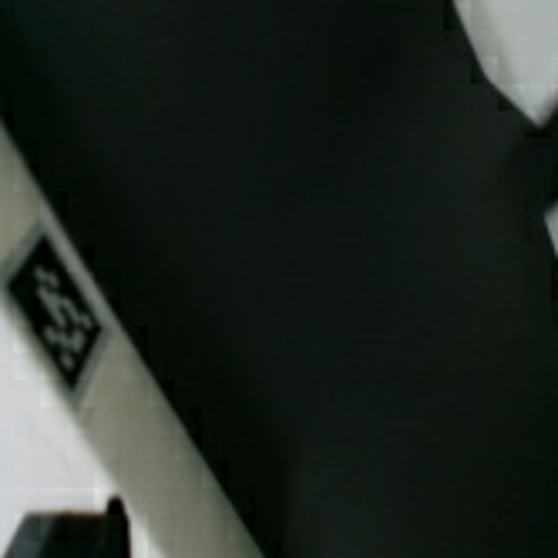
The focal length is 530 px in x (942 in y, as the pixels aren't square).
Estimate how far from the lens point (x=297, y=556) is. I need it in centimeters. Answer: Depth: 16.8 centimeters.
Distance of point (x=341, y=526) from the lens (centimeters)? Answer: About 16.5 centimeters from the camera.
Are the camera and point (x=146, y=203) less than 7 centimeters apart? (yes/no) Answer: No
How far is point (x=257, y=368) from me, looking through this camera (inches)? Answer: The depth is 6.1 inches.
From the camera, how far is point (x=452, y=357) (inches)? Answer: 6.0 inches.
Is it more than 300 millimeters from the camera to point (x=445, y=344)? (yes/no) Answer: No
